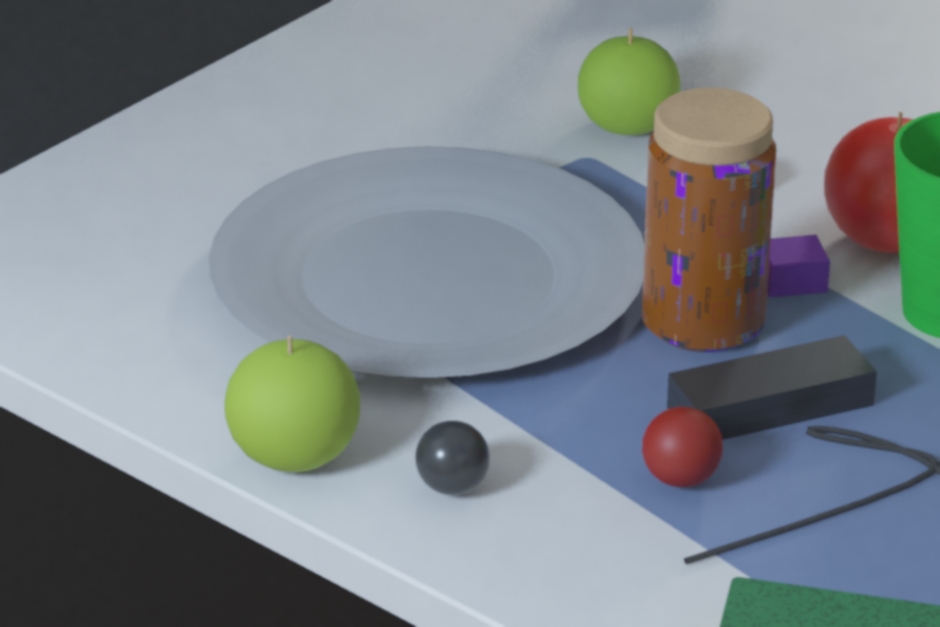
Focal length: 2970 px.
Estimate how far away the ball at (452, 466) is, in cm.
154.4
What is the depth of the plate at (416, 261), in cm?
173.8
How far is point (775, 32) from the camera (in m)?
2.021
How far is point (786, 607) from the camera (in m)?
1.452
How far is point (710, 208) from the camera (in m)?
1.632
